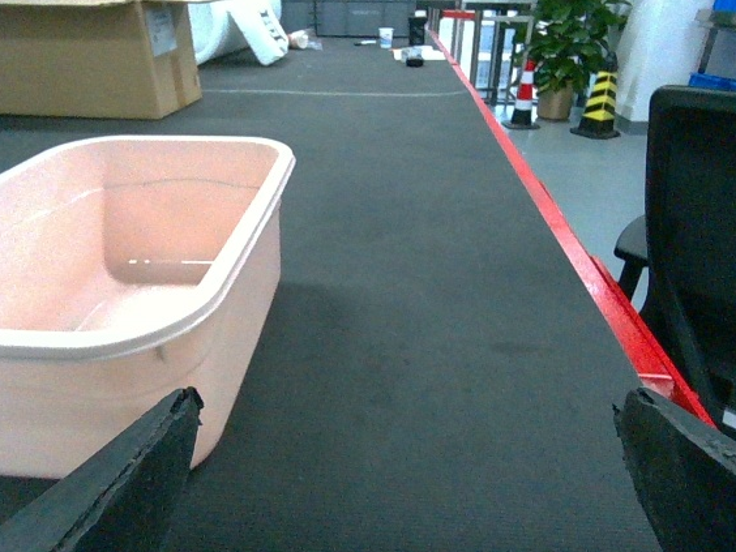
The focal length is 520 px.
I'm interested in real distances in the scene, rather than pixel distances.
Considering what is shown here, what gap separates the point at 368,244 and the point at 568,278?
0.239 m

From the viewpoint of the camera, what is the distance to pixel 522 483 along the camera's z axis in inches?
13.79

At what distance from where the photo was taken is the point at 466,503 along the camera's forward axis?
1.110 feet

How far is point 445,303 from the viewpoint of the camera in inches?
21.35

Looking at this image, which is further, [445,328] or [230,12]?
[230,12]

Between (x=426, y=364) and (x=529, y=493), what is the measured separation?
5.50 inches

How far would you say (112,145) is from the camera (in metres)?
0.504

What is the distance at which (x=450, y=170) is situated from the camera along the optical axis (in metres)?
0.930

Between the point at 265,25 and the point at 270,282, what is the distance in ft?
5.854

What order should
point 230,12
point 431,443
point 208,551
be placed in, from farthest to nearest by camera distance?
point 230,12, point 431,443, point 208,551

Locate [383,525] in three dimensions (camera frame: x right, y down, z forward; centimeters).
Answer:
(0.9, 15.6, 32.4)

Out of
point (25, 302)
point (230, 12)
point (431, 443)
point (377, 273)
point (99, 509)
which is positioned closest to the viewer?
point (99, 509)

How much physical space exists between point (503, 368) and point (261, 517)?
0.232 m

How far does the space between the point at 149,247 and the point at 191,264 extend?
46 millimetres

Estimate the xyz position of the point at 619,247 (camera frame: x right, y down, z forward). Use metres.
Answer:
(0.506, -0.058, 1.062)

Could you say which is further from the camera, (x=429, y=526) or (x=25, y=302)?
(x=25, y=302)

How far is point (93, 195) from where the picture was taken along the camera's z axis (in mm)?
512

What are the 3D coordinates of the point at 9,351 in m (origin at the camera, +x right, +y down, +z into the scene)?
(-0.164, 0.035, 0.235)

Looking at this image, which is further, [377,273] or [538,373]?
[377,273]

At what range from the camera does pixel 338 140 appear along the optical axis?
1.080m

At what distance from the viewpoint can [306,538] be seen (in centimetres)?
31.6

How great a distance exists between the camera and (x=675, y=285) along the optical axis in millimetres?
905

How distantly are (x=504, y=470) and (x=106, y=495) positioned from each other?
1.086 ft
